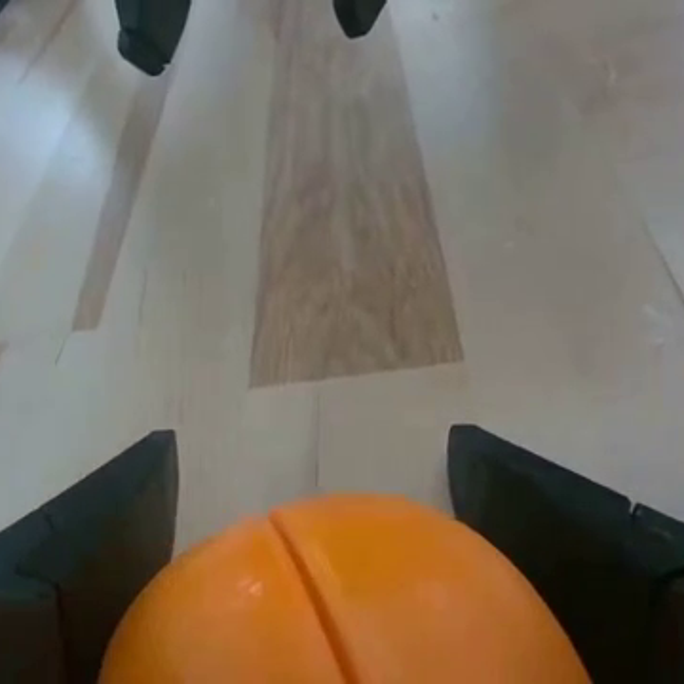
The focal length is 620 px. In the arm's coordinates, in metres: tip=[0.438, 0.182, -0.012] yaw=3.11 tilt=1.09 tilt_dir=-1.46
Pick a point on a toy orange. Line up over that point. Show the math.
Toy orange: pixel (352, 589)
Going straight down, the gripper lands at: (324, 474)
Gap right in the image ≈ 0.009 m
Gap up in the image ≈ -0.039 m
Image right, in the arm's axes = (cos(yaw), sin(yaw)) = (cos(3.11), sin(3.11)) = (-1.000, 0.032)
Image up, in the arm's axes = (-sin(yaw), cos(yaw)) = (-0.032, -1.000)
Move = gap right × image right + gap up × image up = 0.009 × (-1.000, 0.032) + (-0.039) × (-0.032, -1.000) = (-0.008, 0.039) m
New position = tip + move = (0.438, 0.182) + (-0.008, 0.039) = (0.430, 0.221) m
Length of the move = √((-0.008)² + 0.039²) = 0.040 m
Lined up to begin with (within 0.02 m)? 0.040 ≥ 0.02, so no
